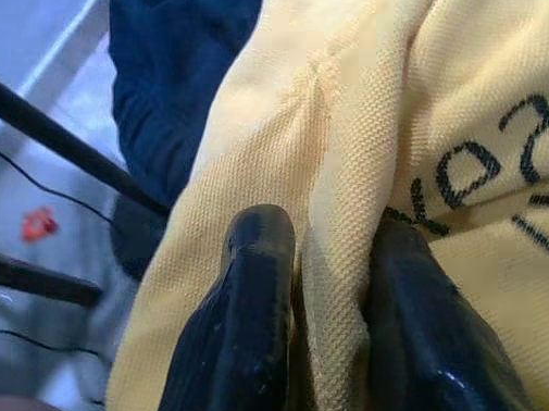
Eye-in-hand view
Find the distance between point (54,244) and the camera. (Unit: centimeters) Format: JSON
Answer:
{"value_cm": 102.0}
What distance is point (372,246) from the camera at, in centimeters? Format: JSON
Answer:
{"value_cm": 7.6}
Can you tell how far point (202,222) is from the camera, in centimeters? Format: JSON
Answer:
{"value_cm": 11.1}
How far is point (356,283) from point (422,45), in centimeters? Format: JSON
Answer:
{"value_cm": 5.6}
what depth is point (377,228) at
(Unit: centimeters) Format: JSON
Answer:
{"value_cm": 7.8}
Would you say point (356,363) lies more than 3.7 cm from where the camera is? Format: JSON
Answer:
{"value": true}
